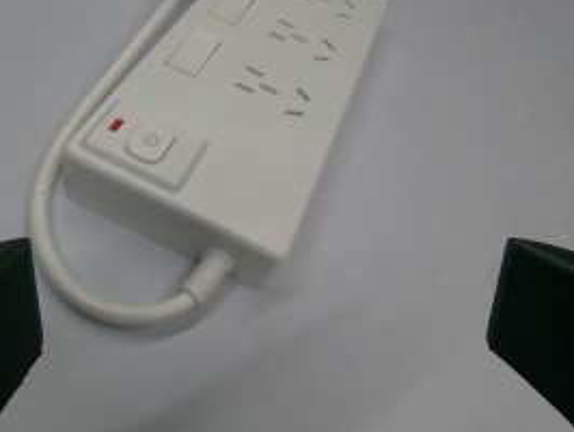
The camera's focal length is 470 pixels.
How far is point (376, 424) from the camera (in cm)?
16.5
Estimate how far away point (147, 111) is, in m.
0.18
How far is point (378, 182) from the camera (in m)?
0.22
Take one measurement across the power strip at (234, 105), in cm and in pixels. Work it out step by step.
Real span ≈ 8.4 cm
Edges: (137, 67), (330, 143)
Span in the image = sqrt((330 - 137)^2 + (143 - 67)^2) = 207 px
